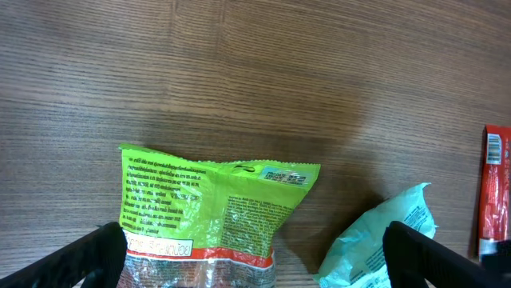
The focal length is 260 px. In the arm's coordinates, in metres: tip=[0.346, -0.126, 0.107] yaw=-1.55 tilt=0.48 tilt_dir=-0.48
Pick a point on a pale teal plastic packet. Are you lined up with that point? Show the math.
Pale teal plastic packet: at (354, 267)
Where the gripper would land: (222, 187)
Gap right in the image ≈ 0.109 m
Gap up in the image ≈ -0.071 m
Image right, in the arm's axes = (cos(yaw), sin(yaw)) = (cos(-1.55), sin(-1.55)) = (0.021, -1.000)
Image up, in the arm's axes = (-sin(yaw), cos(yaw)) = (1.000, 0.021)
Move = gap right × image right + gap up × image up = 0.109 × (0.021, -1.000) + (-0.071) × (1.000, 0.021) = (-0.069, -0.110) m
New position = tip + move = (0.346, -0.126) + (-0.069, -0.110) = (0.277, -0.236) m
Length of the move = √((-0.069)² + (-0.110)²) = 0.130 m
Lined up (within 0.02 m)? 0.130 ≥ 0.02, so no
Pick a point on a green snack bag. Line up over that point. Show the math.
Green snack bag: at (206, 210)
Where the gripper would land: (222, 187)
Gap right in the image ≈ -0.011 m
Gap up in the image ≈ -0.016 m
Image right, in the arm's axes = (cos(yaw), sin(yaw)) = (cos(-1.55), sin(-1.55)) = (0.021, -1.000)
Image up, in the arm's axes = (-sin(yaw), cos(yaw)) = (1.000, 0.021)
Move = gap right × image right + gap up × image up = -0.011 × (0.021, -1.000) + (-0.016) × (1.000, 0.021) = (-0.016, 0.011) m
New position = tip + move = (0.346, -0.126) + (-0.016, 0.011) = (0.330, -0.115) m
Length of the move = √((-0.016)² + 0.011²) = 0.019 m
Lined up to begin with (within 0.02 m)? 0.019 < 0.02, so yes
